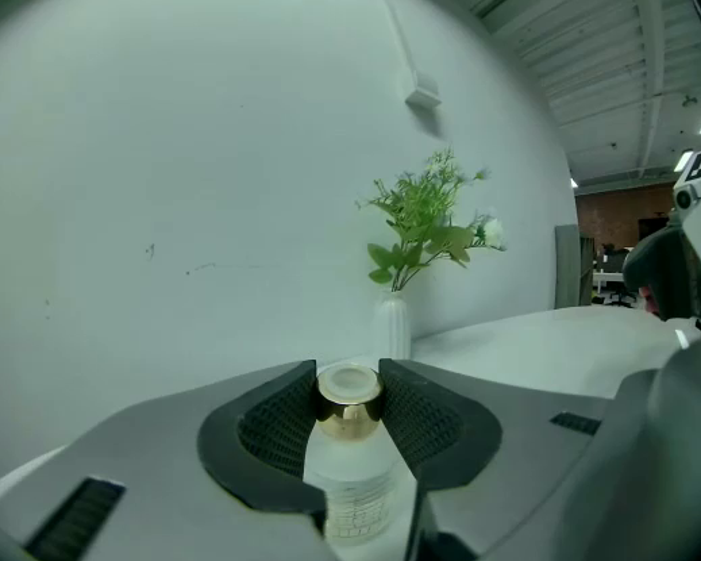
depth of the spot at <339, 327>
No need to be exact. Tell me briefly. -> Roughly 15 in.
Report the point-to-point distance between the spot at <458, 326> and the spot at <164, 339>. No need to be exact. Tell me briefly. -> 26 in
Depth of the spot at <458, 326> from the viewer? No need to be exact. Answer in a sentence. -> The depth is 20 in.
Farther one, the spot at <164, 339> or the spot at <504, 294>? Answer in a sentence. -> The spot at <504, 294> lies farther out.
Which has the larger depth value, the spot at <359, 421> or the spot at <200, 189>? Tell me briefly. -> Looks like the spot at <200, 189>.
